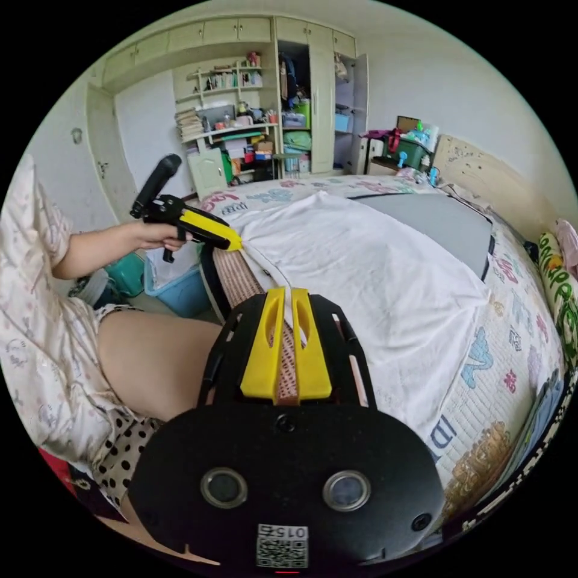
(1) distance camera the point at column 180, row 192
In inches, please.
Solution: About 175.5in.
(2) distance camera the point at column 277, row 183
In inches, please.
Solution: About 60.1in.
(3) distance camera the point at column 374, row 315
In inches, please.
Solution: About 16.8in.
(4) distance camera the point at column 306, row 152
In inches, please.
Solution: About 172.9in.
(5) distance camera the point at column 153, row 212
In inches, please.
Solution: About 16.3in.
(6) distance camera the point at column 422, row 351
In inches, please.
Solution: About 14.1in.
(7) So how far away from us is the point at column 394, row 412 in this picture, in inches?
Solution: I'd say 11.6in.
